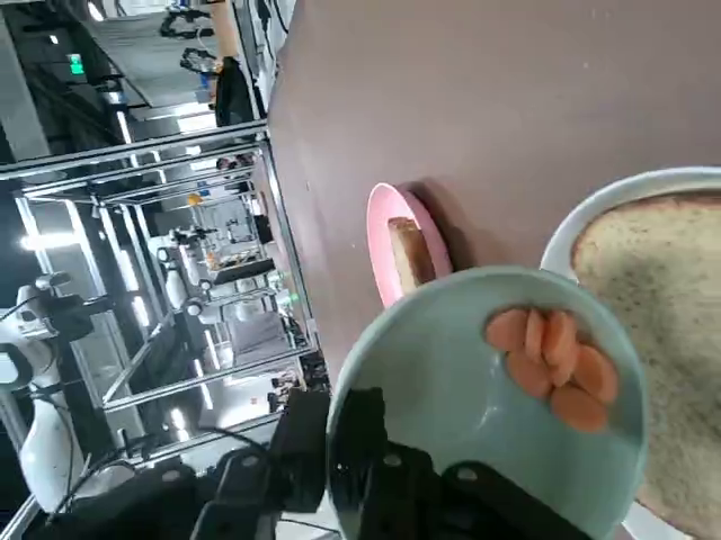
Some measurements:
> distance camera the point at <401, 497>
Write numbers in words.
nine centimetres
> How far off is the point at <33, 104> from whoever took this picture? Write numbers in words.
three hundred ninety centimetres
> Find the real distance, not the image one, between the pale green bowl at <473, 394> and the point at <90, 374>. Write numbers in words.
four hundred thirty-nine centimetres
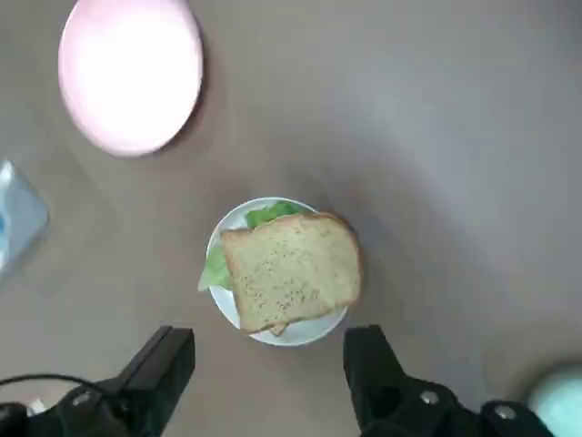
> distance camera the small round white plate at <304, 332>
Write numbers in words.
forty-three centimetres
> How far off is the point at <564, 350> from whoever took this picture? Write numbers in words.
thirty-seven centimetres
> Find the real distance, not the image one, between the point at <154, 117> and the small round white plate at <304, 332>. Write numbers in words.
thirty-three centimetres
